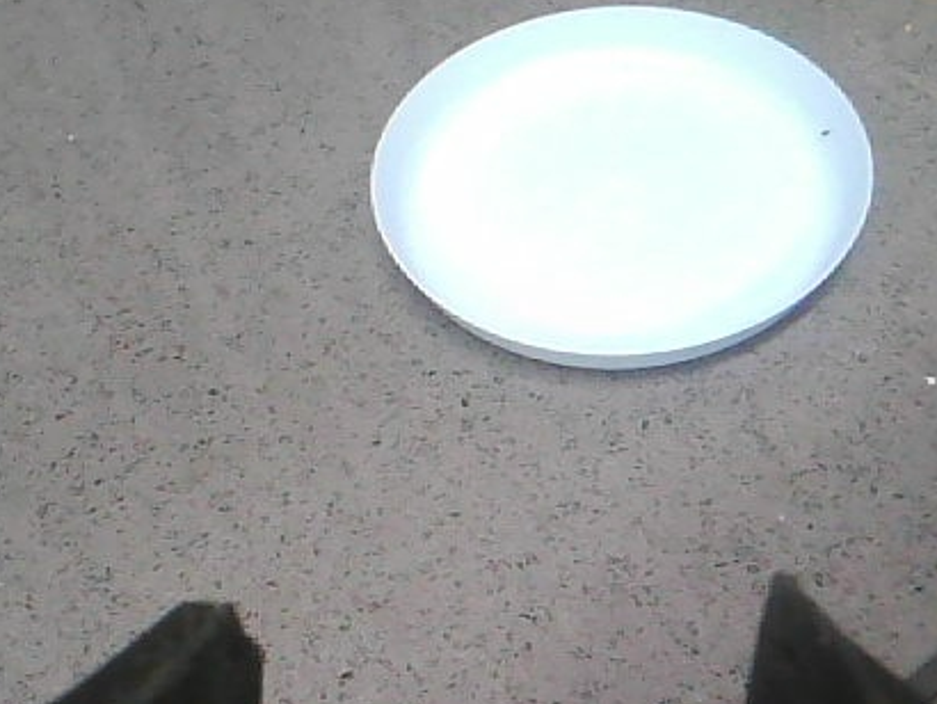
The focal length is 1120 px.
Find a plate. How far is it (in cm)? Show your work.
Position in the image: (615, 188)
Endpoints: (371, 187), (869, 187)
Apparent size = 869 - 371 = 498 px
Real size: about 18.2 cm
Distance = focal length * real size / apparent size = 1120 * 18.2 / 498 = 40.9 cm
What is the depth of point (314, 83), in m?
0.487
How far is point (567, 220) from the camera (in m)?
0.422
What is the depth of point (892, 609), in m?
0.329
